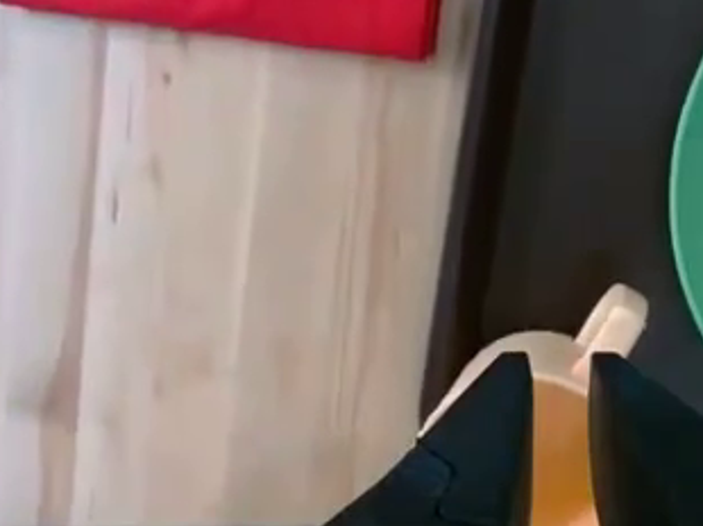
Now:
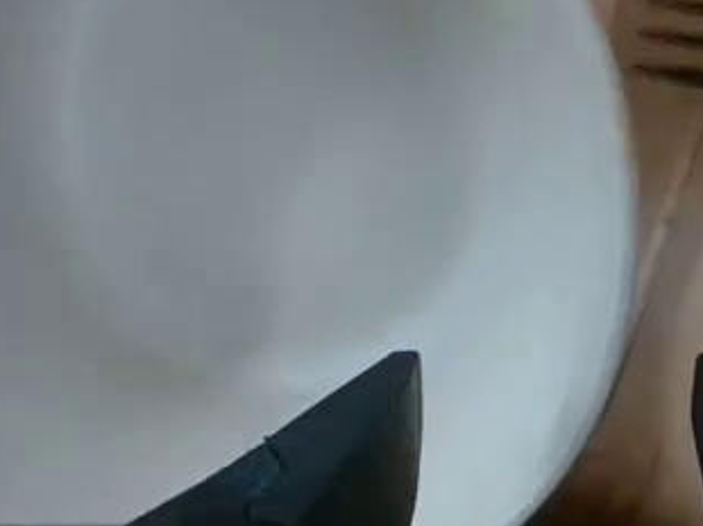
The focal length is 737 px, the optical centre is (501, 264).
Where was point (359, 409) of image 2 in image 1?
on the gripper
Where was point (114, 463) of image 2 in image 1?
out of view
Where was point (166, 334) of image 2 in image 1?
out of view
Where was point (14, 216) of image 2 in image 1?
out of view
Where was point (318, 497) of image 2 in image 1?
on the gripper
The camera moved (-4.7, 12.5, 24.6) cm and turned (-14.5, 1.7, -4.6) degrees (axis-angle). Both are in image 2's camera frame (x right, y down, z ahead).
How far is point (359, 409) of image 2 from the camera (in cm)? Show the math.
Same point in image 1: it moves with the camera, so can't triangulate
Estimated depth: about 8.5 cm
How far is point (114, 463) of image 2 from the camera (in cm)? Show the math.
Same point in image 1: out of view, so can't triangulate
Estimated depth: about 16.8 cm
